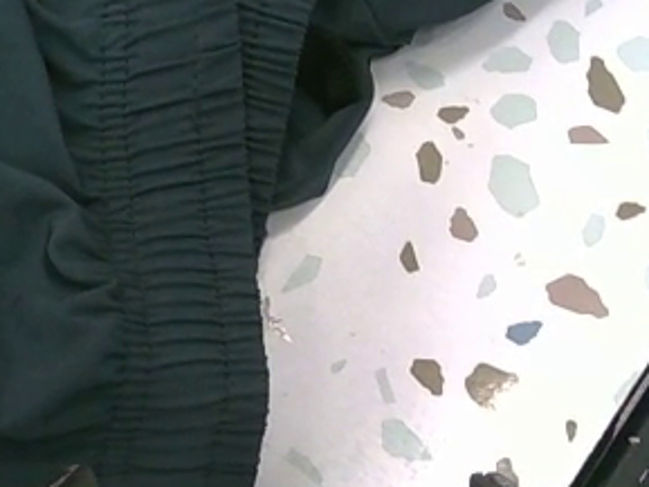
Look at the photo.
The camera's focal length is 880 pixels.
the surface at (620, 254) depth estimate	11 inches
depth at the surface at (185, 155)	9 inches
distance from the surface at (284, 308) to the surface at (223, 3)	3 inches
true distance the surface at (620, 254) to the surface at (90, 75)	7 inches
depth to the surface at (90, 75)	9 inches
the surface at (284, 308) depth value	10 inches
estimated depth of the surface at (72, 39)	9 inches
